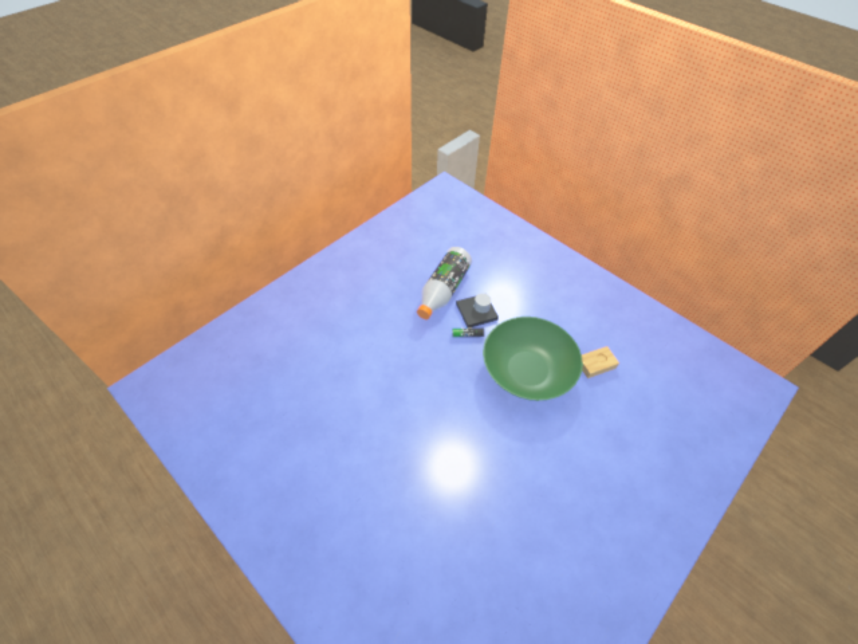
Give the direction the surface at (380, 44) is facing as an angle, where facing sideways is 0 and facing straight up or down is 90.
0 deg
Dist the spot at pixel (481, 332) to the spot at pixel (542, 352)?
126 millimeters
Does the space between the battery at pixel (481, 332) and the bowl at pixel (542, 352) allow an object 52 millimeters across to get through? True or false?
False
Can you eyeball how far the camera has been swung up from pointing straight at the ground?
37 deg
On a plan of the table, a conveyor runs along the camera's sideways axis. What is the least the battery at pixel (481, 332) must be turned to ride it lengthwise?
1 deg
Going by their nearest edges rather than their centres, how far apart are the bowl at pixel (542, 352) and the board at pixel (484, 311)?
48 millimeters
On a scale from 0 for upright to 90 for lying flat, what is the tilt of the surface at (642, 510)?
90 deg
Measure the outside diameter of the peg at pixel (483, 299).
34 millimeters
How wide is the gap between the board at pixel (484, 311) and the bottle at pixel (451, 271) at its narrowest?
13 millimeters
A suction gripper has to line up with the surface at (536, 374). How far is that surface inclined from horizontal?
0 deg
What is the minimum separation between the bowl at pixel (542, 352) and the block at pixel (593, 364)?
19 millimeters
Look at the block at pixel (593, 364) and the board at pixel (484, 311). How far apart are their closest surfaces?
176 millimeters
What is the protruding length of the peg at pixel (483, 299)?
24 millimeters
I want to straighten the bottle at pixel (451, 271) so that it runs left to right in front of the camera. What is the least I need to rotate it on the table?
63 deg
